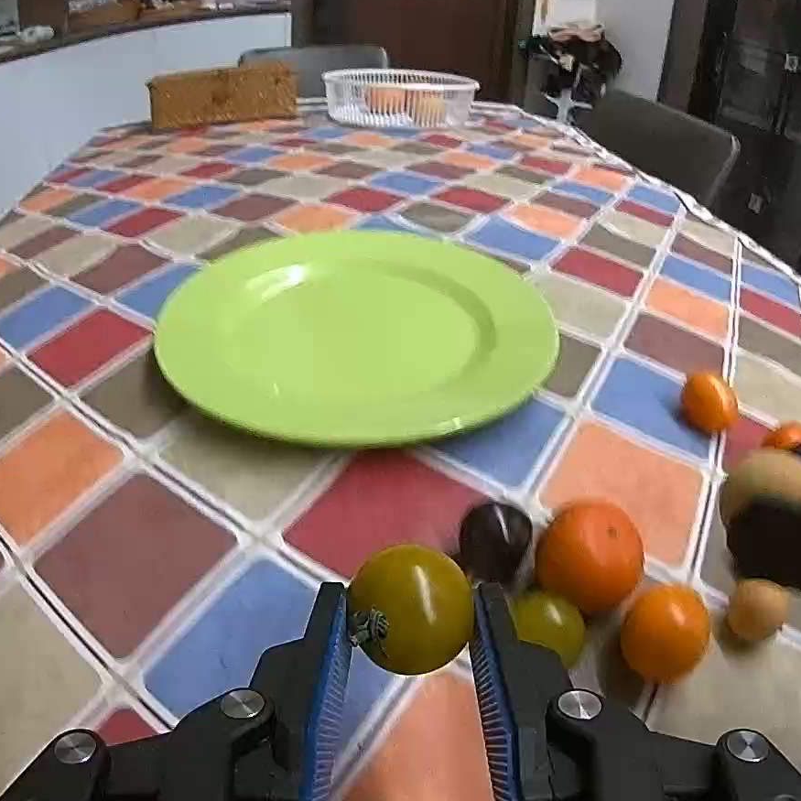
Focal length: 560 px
[request] From where the camera stands, is the green tomato @ (412, 609) or the bench @ (50, 494) closer?
[reply] green tomato
[request] How wide does the green tomato @ (412, 609) measure in mm? Digits only.
[reply] 25
